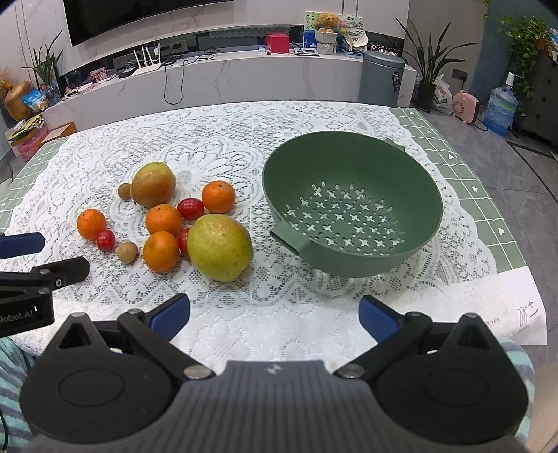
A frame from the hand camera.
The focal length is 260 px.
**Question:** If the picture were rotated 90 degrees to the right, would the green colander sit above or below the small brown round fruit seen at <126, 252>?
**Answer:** below

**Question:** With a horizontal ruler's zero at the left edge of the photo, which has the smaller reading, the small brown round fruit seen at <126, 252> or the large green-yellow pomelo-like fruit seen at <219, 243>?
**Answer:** the small brown round fruit

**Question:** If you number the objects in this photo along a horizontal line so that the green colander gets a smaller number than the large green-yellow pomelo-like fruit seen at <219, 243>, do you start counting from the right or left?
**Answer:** right

